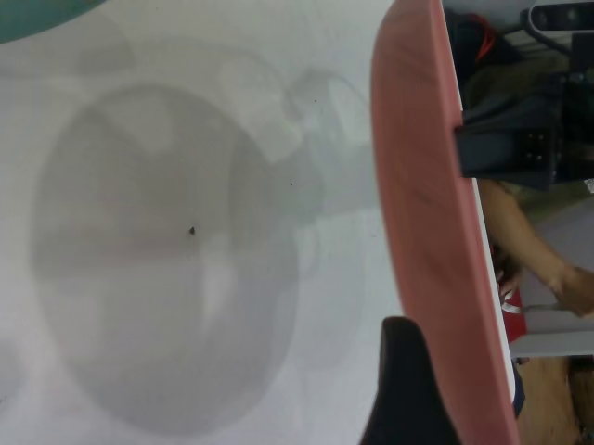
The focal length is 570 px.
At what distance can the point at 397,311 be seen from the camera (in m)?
0.517

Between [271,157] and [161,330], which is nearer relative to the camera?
[161,330]

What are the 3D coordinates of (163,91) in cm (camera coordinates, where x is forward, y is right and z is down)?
(34.0, -8.3, -8.2)

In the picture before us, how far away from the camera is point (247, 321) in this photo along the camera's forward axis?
1.201ft

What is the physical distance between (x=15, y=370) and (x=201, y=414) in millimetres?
111

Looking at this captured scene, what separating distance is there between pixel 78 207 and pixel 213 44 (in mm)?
154

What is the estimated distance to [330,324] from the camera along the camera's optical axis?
43.5 centimetres

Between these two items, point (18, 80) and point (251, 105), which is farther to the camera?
point (251, 105)

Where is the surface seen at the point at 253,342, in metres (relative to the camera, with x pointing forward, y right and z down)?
(0.368, -0.032, 0.073)

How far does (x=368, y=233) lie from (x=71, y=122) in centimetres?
27.8

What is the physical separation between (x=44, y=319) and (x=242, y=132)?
0.182 meters

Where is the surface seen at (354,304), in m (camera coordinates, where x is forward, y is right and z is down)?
(0.464, 0.041, 0.062)

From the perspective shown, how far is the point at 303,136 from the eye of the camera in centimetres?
44.3

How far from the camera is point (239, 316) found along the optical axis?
0.362 meters

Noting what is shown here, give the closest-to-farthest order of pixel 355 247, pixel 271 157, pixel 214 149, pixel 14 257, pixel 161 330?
1. pixel 14 257
2. pixel 161 330
3. pixel 214 149
4. pixel 271 157
5. pixel 355 247

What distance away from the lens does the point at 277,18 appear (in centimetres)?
43.8

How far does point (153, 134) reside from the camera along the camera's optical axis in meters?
0.329

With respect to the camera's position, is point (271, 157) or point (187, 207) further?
point (271, 157)

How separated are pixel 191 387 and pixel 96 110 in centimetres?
16.1

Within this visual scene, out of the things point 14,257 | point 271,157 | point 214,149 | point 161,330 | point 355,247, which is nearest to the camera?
point 14,257

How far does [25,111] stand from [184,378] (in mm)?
162

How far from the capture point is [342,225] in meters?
0.468

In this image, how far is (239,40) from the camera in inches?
15.75
